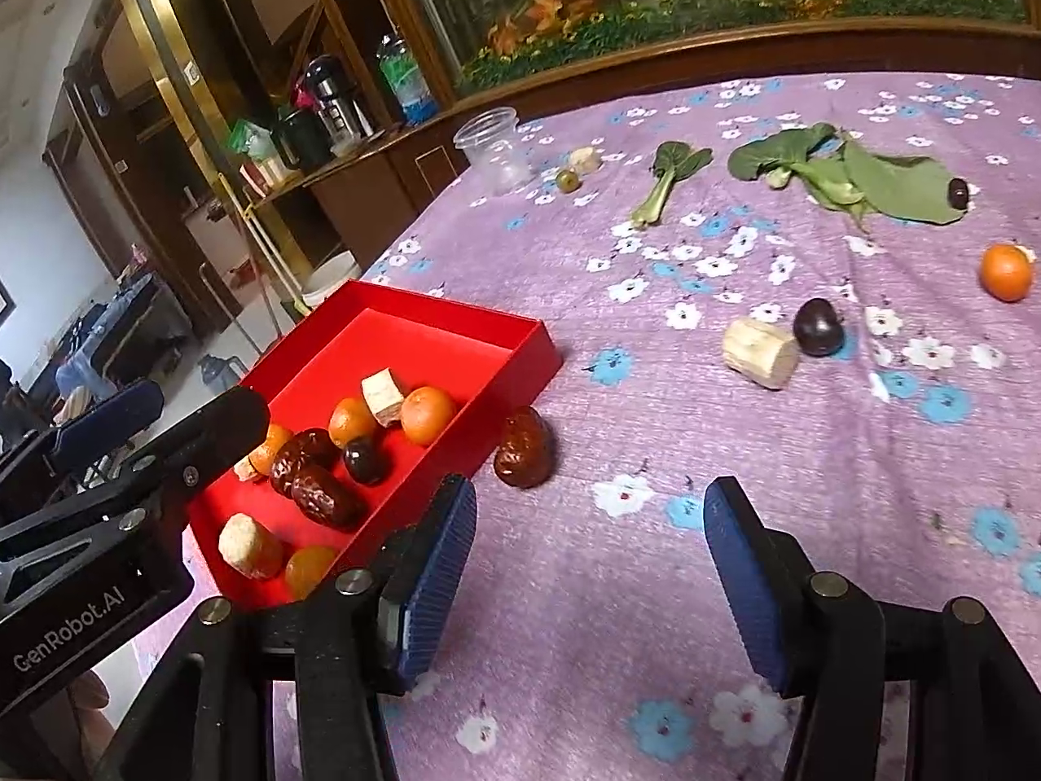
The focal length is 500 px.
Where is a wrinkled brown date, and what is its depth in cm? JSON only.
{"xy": [524, 459], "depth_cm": 22.5}
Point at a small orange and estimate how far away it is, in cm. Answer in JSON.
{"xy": [1003, 272], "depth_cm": 20.1}
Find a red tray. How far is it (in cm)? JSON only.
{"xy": [330, 363], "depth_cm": 37.6}
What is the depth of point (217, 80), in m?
1.433
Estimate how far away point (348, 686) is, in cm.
5.1
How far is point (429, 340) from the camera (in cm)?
35.5
